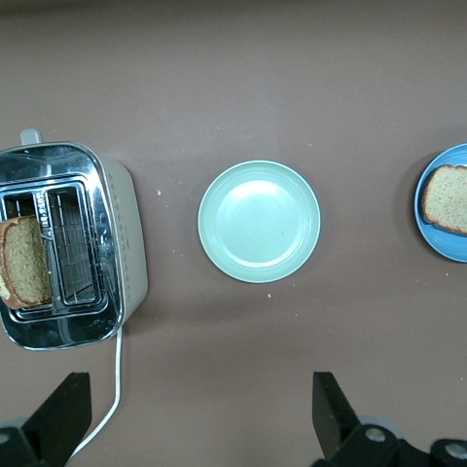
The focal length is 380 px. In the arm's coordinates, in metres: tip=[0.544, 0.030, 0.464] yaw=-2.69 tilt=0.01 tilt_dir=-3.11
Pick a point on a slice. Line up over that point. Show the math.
Slice: at (19, 269)
Where the gripper would land: (217, 249)
Gap right in the picture ~ -0.221 m
Gap up in the picture ~ 0.006 m (measured in the arm's xy plane; from this camera angle, the point appears below the landing spot)
Picture right, in the arm's axes = (cos(yaw), sin(yaw)) = (cos(-2.69), sin(-2.69)) = (-0.900, -0.436)
Picture up, in the arm's axes = (-sin(yaw), cos(yaw)) = (0.436, -0.900)
Move = gap right * picture right + gap up * picture up = -0.221 * (-0.900, -0.436) + 0.006 * (0.436, -0.900) = (0.202, 0.091) m
Target = tip + move = (0.544, 0.030) + (0.202, 0.091) = (0.746, 0.121) m
Length of the move = sqrt(0.202**2 + 0.091**2) = 0.222 m
Lined up already (within 0.02 m)? 0.222 >= 0.02, so no
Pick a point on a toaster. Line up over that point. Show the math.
Toaster: at (78, 192)
Where the gripper would land: (217, 249)
Gap right in the picture ~ -0.159 m
Gap up in the picture ~ 0.092 m
Picture right, in the arm's axes = (cos(yaw), sin(yaw)) = (cos(-2.69), sin(-2.69)) = (-0.900, -0.436)
Picture up, in the arm's axes = (-sin(yaw), cos(yaw)) = (0.436, -0.900)
Move = gap right * picture right + gap up * picture up = -0.159 * (-0.900, -0.436) + 0.092 * (0.436, -0.900) = (0.183, -0.013) m
Target = tip + move = (0.544, 0.030) + (0.183, -0.013) = (0.727, 0.017) m
Length of the move = sqrt(0.183**2 + (-0.013)**2) = 0.183 m
Lined up already (within 0.02 m)? 0.183 >= 0.02, so no
